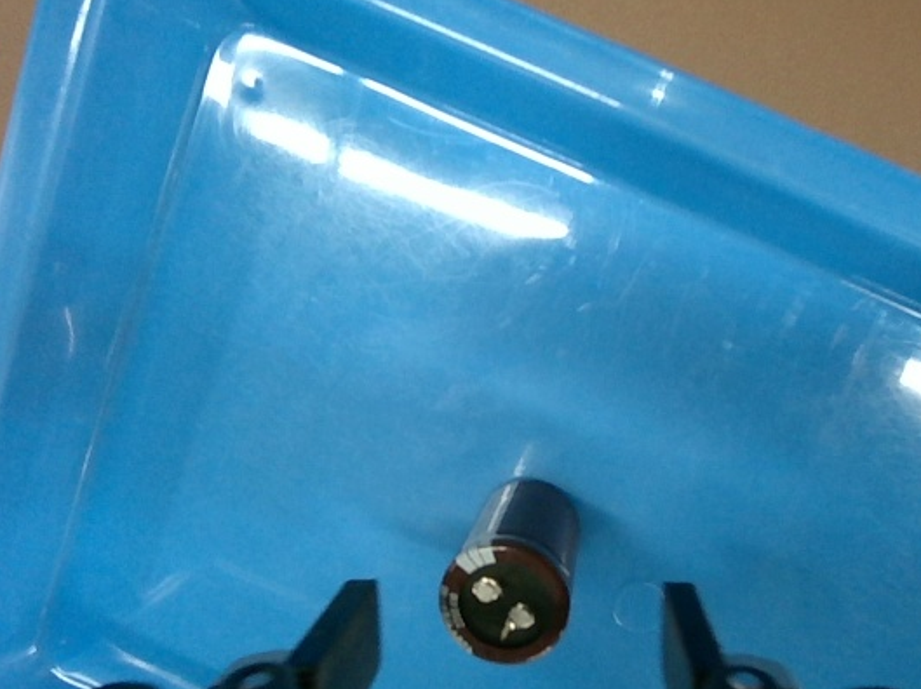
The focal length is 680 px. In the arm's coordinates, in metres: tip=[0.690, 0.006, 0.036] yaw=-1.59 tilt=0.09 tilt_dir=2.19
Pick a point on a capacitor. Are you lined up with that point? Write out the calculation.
Capacitor: at (509, 568)
Spot straight below the gripper: (518, 634)
Error right in the image ≈ 0.001 m
Error up in the image ≈ 0.021 m
Image right, in the arm's axes = (cos(yaw), sin(yaw)) = (cos(-1.59), sin(-1.59)) = (-0.019, -1.000)
Image up, in the arm's axes = (-sin(yaw), cos(yaw)) = (1.000, -0.019)
Move = error right × image right + error up × image up = 0.001 × (-0.019, -1.000) + 0.021 × (1.000, -0.019) = (0.021, -0.001) m
Target = tip + move = (0.690, 0.006) + (0.021, -0.001) = (0.711, 0.005) m
Distance to move = √(0.021² + (-0.001)²) = 0.021 m
Lined up (within 0.02 m)? 0.021 ≥ 0.02, so no
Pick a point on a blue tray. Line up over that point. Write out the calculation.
Blue tray: at (782, 354)
Spot straight below the gripper: (518, 634)
Error right in the image ≈ 0.070 m
Error up in the image ≈ 0.064 m
Image right, in the arm's axes = (cos(yaw), sin(yaw)) = (cos(-1.59), sin(-1.59)) = (-0.019, -1.000)
Image up, in the arm's axes = (-sin(yaw), cos(yaw)) = (1.000, -0.019)
Move = error right × image right + error up × image up = 0.070 × (-0.019, -1.000) + 0.064 × (1.000, -0.019) = (0.063, -0.071) m
Target = tip + move = (0.690, 0.006) + (0.063, -0.071) = (0.753, -0.065) m
Distance to move = √(0.063² + (-0.071)²) = 0.095 m
Lined up to begin with (within 0.02 m)? 0.095 ≥ 0.02, so no
